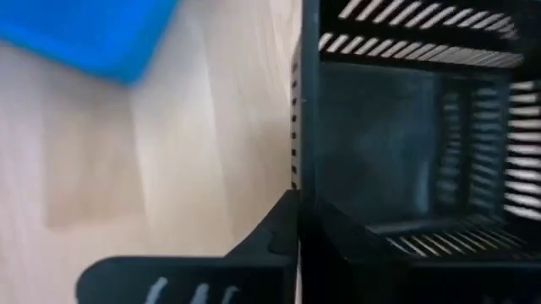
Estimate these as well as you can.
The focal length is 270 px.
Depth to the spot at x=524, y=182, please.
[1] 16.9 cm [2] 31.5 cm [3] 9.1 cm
1
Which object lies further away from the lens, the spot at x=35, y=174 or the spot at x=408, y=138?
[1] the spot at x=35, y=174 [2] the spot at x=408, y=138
2
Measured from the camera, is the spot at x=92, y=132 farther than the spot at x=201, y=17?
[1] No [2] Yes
1
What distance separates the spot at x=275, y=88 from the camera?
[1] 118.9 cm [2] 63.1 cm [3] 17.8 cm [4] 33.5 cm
3
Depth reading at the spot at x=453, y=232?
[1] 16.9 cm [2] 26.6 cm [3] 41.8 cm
1
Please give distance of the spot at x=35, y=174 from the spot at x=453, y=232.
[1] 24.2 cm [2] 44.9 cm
1
